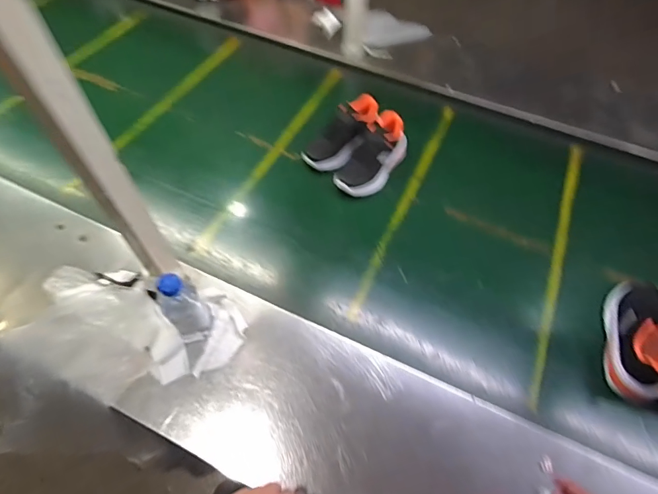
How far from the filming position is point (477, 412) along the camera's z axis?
0.655m

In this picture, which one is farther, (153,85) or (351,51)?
(153,85)

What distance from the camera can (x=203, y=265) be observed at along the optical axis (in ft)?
2.800

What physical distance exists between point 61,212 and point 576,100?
1.375m

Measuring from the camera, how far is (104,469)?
3.888 ft

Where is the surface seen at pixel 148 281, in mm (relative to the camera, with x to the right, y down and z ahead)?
(-318, 60, 710)

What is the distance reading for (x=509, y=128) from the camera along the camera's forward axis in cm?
105.7

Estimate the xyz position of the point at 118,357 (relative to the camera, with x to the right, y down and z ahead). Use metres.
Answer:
(-0.348, 0.182, 0.666)

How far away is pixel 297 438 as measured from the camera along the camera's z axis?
63.3 cm

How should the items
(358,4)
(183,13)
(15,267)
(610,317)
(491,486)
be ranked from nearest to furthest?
(491,486), (610,317), (358,4), (183,13), (15,267)

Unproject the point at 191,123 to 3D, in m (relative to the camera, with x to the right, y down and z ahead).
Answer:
(-0.354, -0.316, 1.034)

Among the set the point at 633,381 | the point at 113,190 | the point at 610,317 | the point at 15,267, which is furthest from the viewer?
the point at 15,267

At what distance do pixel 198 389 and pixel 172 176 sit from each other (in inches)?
20.54

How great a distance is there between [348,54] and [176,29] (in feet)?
2.006

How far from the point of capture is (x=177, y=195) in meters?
0.913

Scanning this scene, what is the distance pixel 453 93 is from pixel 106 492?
58.45 inches

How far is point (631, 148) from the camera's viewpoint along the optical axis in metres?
1.049

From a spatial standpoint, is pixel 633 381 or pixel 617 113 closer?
pixel 633 381

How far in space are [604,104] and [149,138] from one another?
1.237m

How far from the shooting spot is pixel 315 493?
0.595 metres

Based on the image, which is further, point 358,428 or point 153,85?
point 153,85

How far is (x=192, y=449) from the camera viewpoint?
0.621m

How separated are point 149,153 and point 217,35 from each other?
594mm
